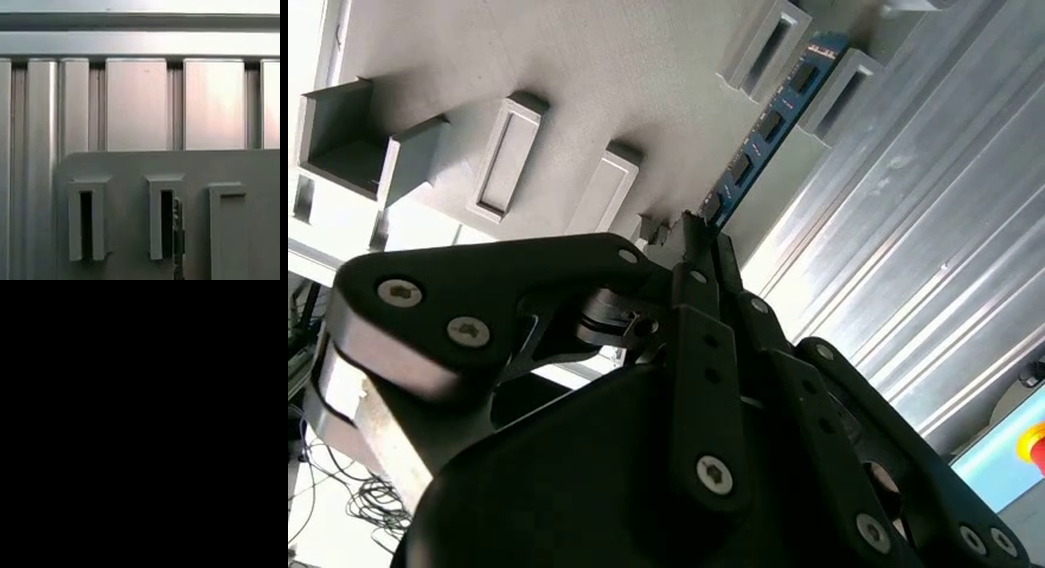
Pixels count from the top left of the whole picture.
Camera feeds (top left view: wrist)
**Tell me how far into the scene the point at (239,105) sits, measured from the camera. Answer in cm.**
approximately 24.8 cm

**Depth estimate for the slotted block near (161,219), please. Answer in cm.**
approximately 22.4 cm

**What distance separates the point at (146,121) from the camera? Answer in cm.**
approximately 24.7 cm

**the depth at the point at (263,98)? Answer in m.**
approximately 0.249 m

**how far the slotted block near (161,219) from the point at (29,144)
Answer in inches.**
approximately 3.0 in

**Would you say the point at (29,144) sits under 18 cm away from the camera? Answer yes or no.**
no

